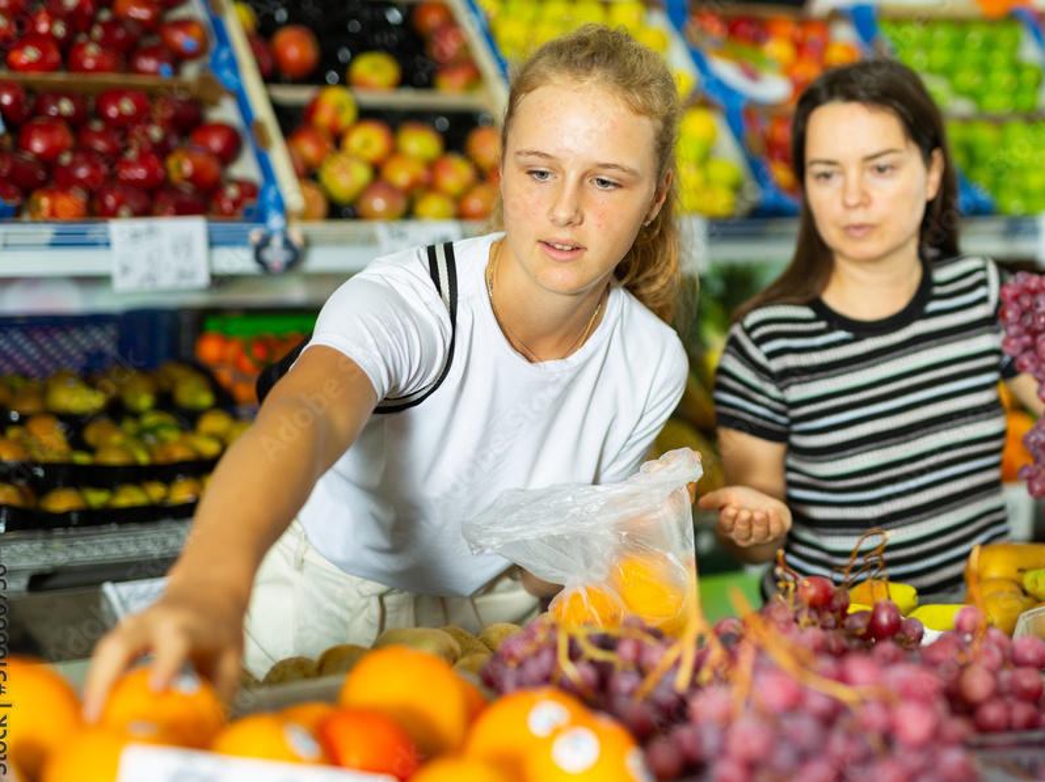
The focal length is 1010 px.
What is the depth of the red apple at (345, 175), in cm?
259.2
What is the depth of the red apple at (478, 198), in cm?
270.1
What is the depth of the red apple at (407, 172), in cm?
267.4
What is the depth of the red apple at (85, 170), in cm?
219.5
